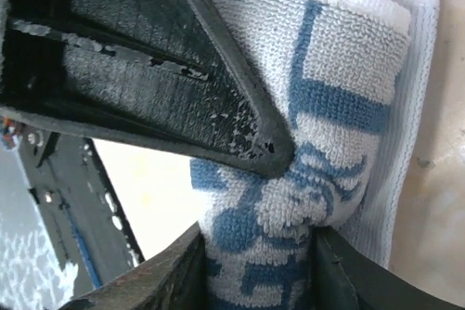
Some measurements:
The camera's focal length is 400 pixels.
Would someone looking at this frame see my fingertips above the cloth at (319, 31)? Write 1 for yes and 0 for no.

0.

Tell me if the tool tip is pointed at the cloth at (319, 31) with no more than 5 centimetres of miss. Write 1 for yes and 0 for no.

0

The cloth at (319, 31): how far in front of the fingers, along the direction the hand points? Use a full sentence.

Along the gripper's pointing direction, the cloth at (319, 31) lies ahead of the fingertips by 16 millimetres.

